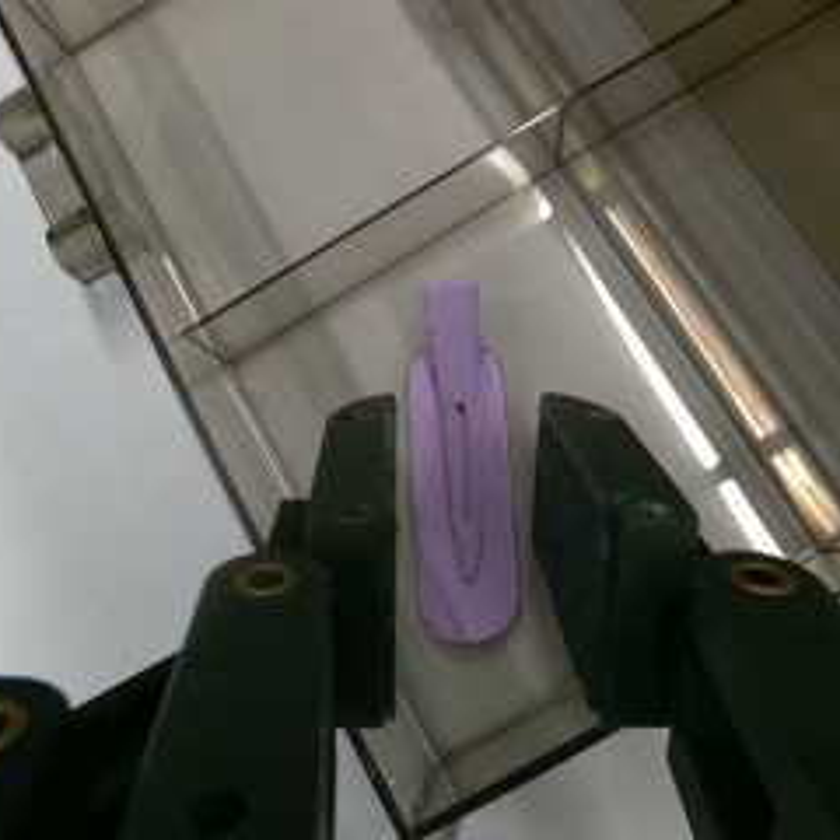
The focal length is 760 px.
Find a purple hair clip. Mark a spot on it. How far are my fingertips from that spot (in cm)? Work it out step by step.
Where the fingertips would meet: pixel (468, 463), depth: about 11.2 cm
Purple hair clip: pixel (463, 526), depth: about 9.5 cm
Forward = object depth - fingertip depth = 9.5 - 11.2 = -1.7 cm
Right of the fingertips: about -0.2 cm
Down from the fingertips: about 0.7 cm
Distance = sqrt(forward^2 + right^2 + down^2) = sqrt((-1.7)^2 + (-0.2)^2 + 0.7^2) = 1.8 cm
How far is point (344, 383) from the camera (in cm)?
12.5
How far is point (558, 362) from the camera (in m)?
0.121
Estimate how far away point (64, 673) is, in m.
0.122
